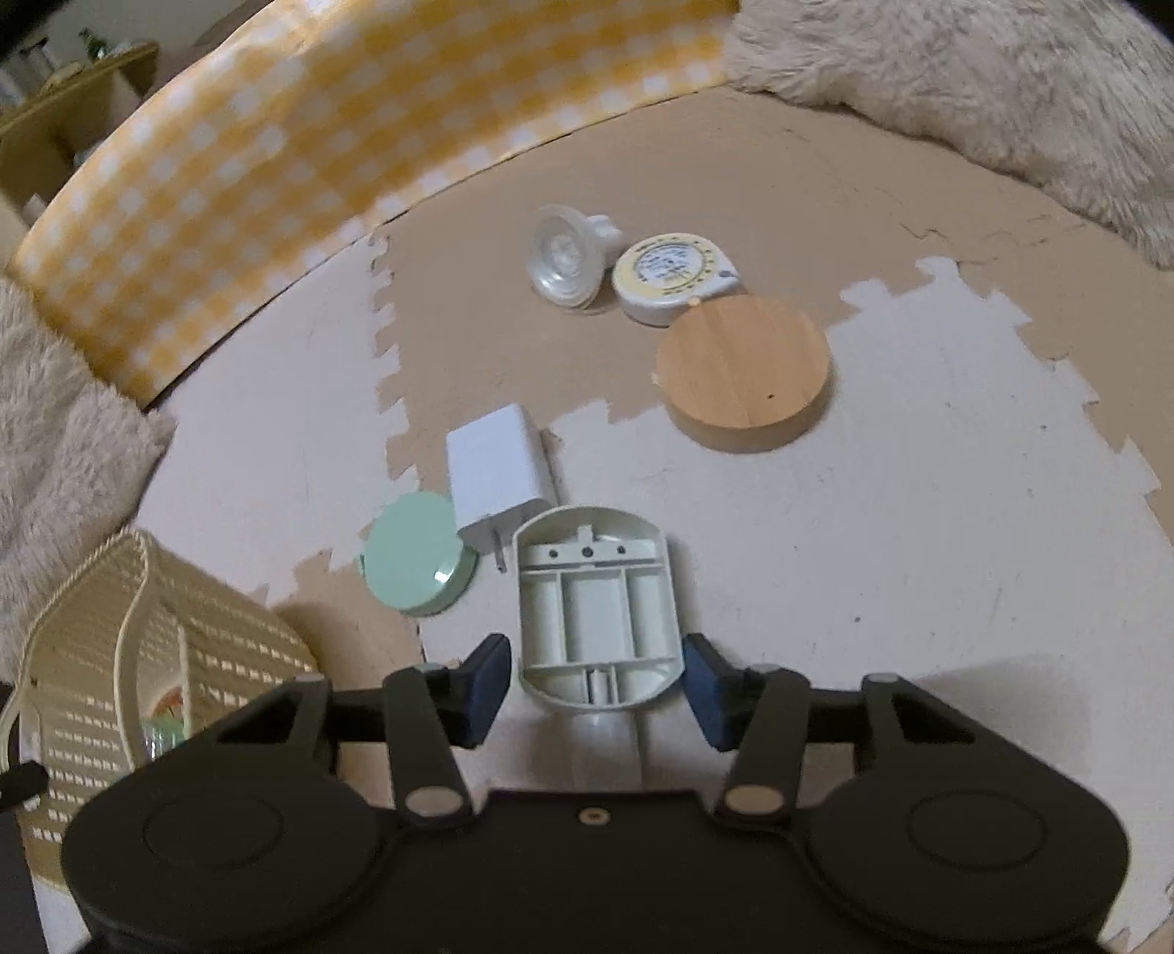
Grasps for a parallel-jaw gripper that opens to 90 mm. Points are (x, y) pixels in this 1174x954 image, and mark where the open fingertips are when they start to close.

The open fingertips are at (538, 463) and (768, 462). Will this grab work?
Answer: No

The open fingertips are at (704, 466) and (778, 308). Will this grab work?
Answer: Yes

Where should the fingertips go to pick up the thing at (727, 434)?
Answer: [[636, 391], [853, 368]]

